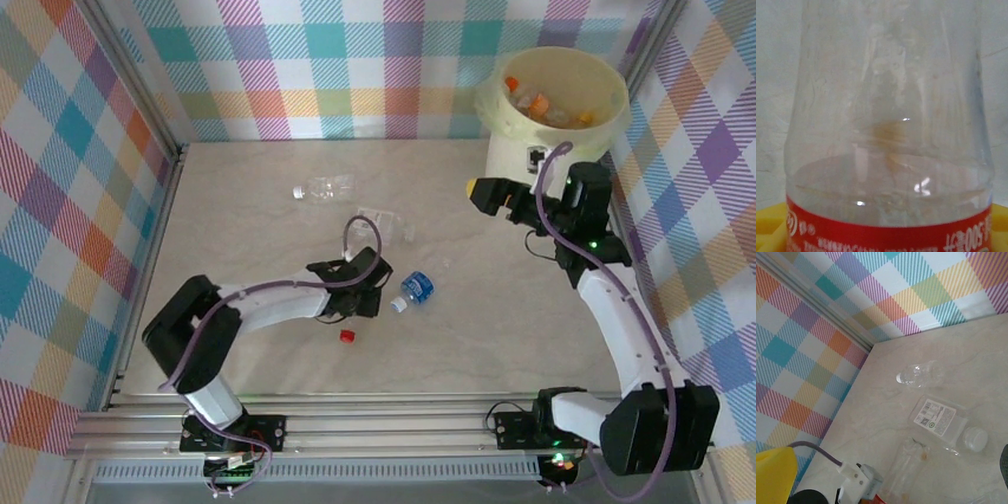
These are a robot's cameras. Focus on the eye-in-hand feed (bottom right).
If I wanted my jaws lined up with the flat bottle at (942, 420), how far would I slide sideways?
8.9 cm right.
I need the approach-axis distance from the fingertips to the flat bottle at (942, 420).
Approximately 25.5 cm.
